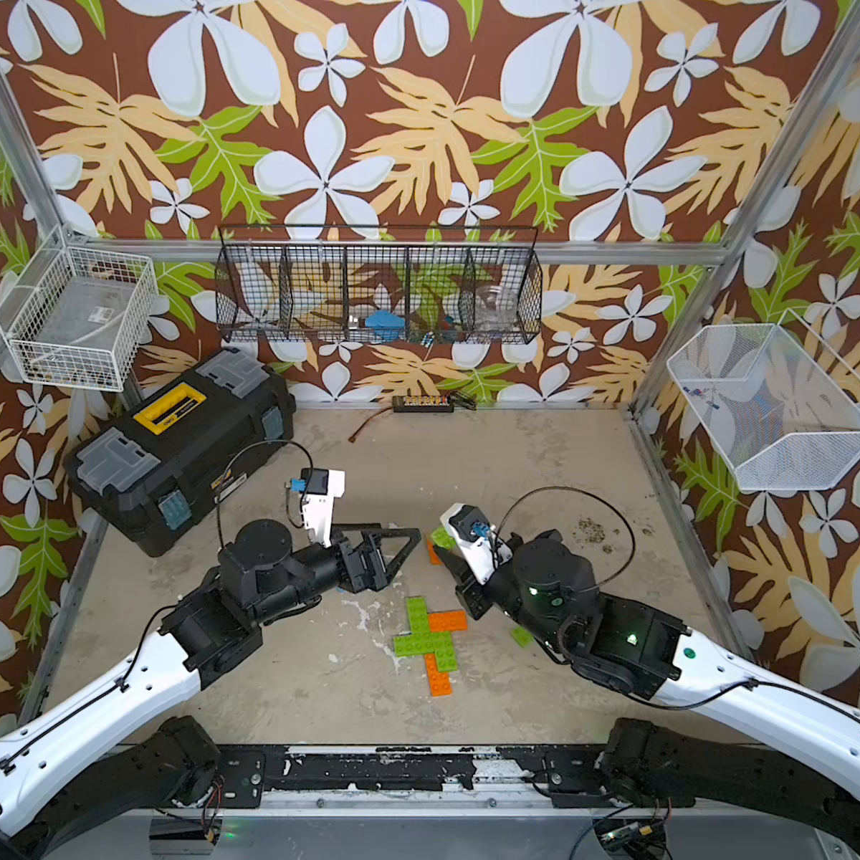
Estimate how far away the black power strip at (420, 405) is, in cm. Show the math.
Physical size: about 14.2 cm
Opposite edges: (390, 405), (451, 405)
Apparent size = 451 - 390 = 61 px
Focal length: about 530 px
Depth = focal length * physical size / apparent size = 530 * 14.2 / 61 = 123.4 cm
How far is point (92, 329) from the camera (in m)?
0.851
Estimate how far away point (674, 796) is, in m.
0.623
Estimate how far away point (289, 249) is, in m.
0.934
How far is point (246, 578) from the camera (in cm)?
50.4
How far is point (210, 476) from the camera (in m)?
0.963
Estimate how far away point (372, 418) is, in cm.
122.1
